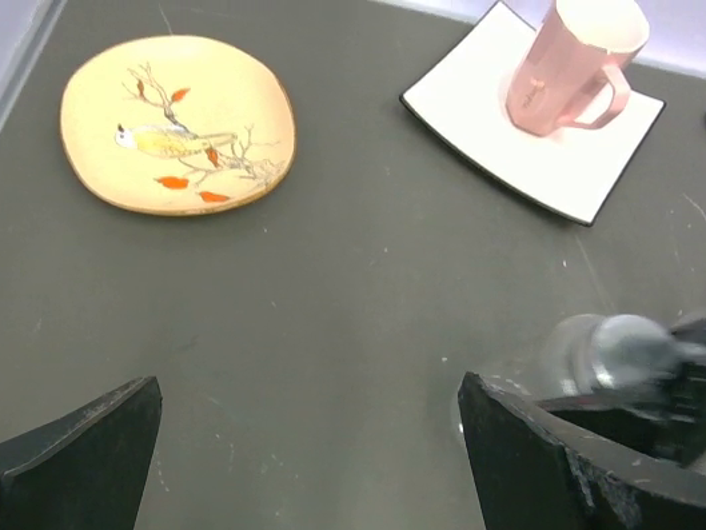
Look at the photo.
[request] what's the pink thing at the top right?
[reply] a pink mug
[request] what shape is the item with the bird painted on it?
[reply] It's a rounded oval.
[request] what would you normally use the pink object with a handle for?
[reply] drinking hot drinks
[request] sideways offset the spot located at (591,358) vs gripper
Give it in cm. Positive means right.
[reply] 13.5
